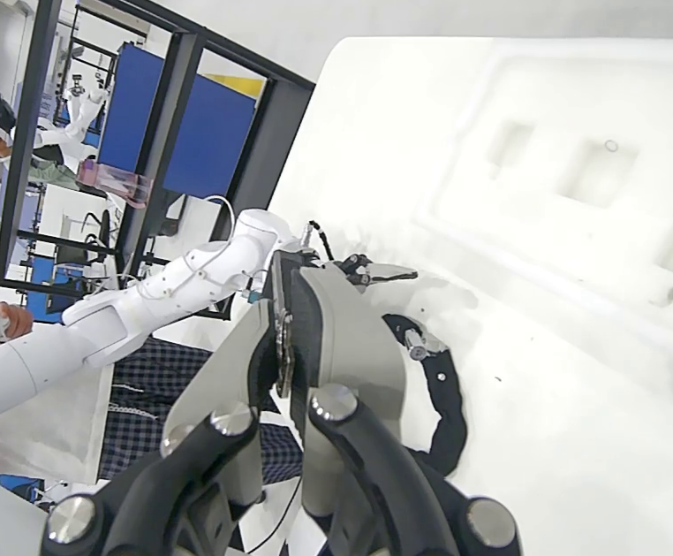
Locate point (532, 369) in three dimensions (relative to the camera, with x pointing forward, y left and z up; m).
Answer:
(0.397, -0.179, -0.085)

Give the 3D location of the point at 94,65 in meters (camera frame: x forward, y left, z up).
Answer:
(3.255, 1.944, 1.706)

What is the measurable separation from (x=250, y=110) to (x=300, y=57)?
0.351 meters

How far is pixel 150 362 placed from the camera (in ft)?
3.324

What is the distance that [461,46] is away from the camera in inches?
21.32

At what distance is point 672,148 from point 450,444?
1.027ft

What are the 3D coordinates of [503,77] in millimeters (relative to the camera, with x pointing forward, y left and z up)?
(438, -166, 201)

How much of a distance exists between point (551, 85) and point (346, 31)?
5.517 ft

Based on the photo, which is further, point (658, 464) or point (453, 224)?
point (453, 224)

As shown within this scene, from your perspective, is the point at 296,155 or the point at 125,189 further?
the point at 125,189

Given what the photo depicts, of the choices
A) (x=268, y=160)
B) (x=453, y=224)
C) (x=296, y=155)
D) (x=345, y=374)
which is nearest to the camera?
(x=345, y=374)

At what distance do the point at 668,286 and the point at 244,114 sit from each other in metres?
2.070

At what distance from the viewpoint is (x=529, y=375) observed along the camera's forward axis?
39.8 cm

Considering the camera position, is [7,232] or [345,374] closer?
[345,374]

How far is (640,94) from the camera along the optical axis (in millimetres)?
337

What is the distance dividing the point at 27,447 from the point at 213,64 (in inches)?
111.29

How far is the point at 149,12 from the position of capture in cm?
92.0

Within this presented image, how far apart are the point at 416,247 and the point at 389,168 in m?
0.135

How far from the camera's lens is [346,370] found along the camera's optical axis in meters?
0.095

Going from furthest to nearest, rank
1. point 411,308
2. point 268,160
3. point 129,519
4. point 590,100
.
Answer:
point 268,160 → point 411,308 → point 590,100 → point 129,519

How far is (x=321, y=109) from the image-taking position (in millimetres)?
783

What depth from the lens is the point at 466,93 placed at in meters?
0.523

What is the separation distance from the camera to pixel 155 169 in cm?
106.4
